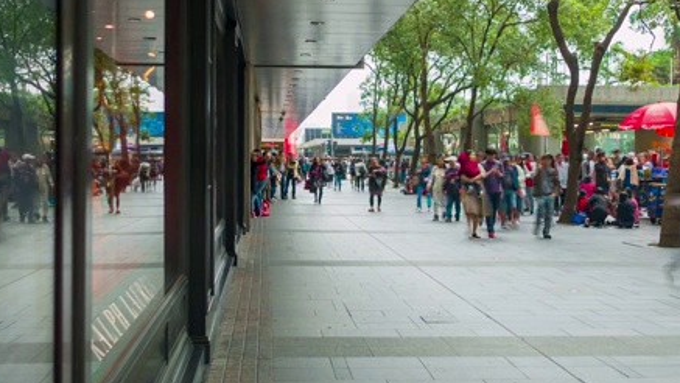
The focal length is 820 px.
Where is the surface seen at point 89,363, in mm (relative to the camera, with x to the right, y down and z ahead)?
(-703, 482, 2338)

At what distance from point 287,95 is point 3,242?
28129 millimetres

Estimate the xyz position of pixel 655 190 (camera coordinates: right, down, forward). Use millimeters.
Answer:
(7404, -19, 19173)

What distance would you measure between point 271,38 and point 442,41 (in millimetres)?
19288

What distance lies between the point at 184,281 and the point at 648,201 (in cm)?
1650

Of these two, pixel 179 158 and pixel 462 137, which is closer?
pixel 179 158

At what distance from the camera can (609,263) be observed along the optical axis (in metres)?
11.8

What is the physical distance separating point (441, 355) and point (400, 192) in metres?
34.3

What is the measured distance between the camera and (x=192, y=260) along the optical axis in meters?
5.84

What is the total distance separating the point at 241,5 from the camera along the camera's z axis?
1149 cm

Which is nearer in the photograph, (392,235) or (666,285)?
(666,285)

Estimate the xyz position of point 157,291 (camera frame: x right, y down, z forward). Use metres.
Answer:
(-0.99, 0.54, 4.50)

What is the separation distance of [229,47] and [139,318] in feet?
26.9

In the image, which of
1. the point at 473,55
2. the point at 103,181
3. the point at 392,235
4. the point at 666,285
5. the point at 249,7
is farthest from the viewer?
the point at 473,55

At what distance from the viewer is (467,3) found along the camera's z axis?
29173 millimetres

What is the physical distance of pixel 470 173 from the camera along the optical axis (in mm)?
15778

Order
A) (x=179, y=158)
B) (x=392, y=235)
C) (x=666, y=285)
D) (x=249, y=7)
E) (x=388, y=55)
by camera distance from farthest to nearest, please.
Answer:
(x=388, y=55)
(x=392, y=235)
(x=249, y=7)
(x=666, y=285)
(x=179, y=158)

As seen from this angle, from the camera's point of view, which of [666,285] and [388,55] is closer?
[666,285]

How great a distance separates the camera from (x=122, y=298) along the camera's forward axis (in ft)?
10.9

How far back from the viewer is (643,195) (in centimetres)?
2067

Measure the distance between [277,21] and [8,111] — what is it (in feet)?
37.2

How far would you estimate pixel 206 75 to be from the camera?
5.98 metres

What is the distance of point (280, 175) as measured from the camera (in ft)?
108
